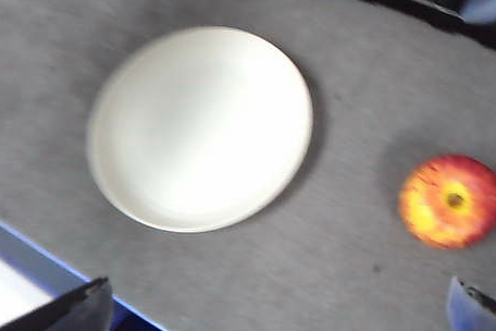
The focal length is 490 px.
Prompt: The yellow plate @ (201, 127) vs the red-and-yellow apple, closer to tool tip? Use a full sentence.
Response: If you compare the yellow plate and the red-and-yellow apple, the one nearest the gripper jaws is the red-and-yellow apple.

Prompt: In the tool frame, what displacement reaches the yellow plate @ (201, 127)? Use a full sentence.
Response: It's 8.4 cm to the left, 3.4 cm down and 33.9 cm forward.

